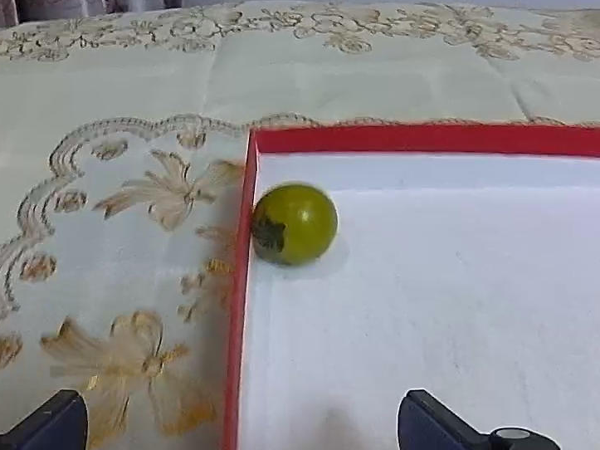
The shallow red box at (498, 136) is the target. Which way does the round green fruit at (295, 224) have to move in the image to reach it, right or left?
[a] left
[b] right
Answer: b
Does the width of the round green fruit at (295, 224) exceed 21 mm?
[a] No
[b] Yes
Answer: b
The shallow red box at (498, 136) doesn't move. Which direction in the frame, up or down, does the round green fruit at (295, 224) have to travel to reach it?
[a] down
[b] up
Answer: b
